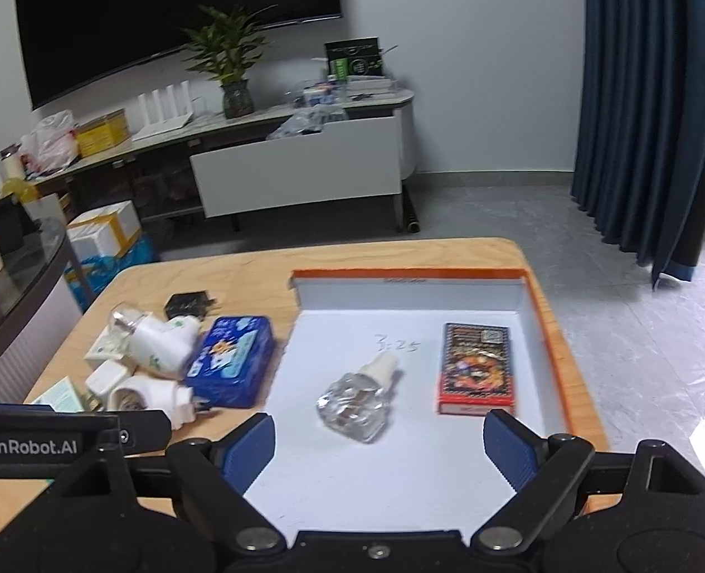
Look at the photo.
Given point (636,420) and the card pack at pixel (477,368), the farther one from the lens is point (636,420).
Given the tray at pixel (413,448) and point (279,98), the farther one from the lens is point (279,98).
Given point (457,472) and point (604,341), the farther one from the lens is point (604,341).
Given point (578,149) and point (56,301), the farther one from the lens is point (578,149).
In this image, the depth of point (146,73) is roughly 132.4 cm.
